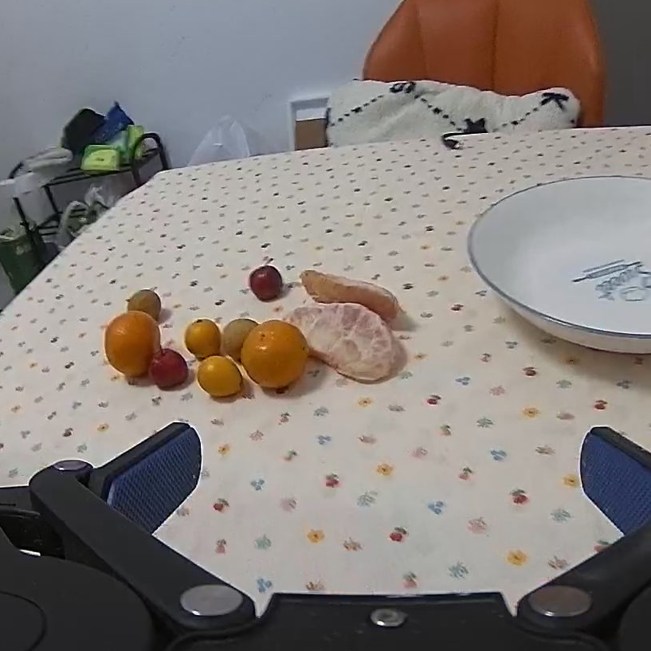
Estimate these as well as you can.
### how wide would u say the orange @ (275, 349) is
39 mm

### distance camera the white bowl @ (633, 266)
390 mm

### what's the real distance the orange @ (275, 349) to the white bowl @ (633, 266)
247 mm

